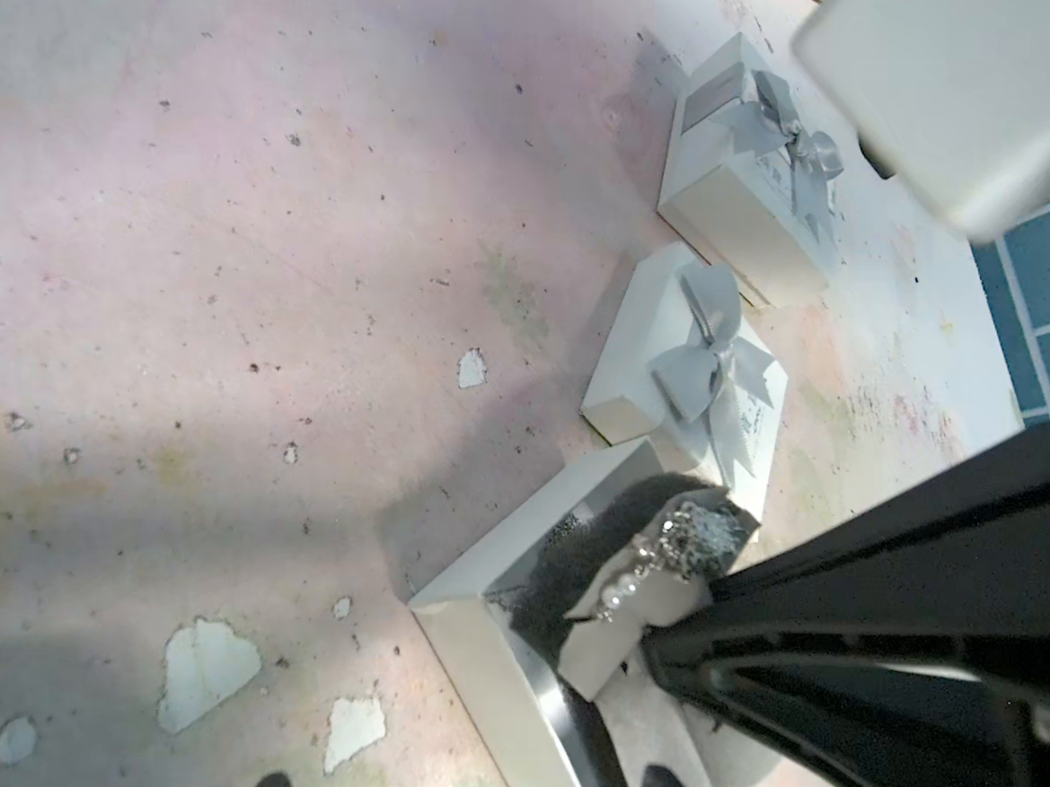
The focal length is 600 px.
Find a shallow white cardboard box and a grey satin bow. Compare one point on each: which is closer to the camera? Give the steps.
Shallow white cardboard box: at (727, 207), depth ≈ 23.2 cm
Grey satin bow: at (703, 371), depth ≈ 19.4 cm
Compare the depths: 19.4 < 23.2
Closer to the camera: grey satin bow
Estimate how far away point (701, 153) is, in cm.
23.2
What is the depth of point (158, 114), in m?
0.136
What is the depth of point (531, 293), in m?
0.192
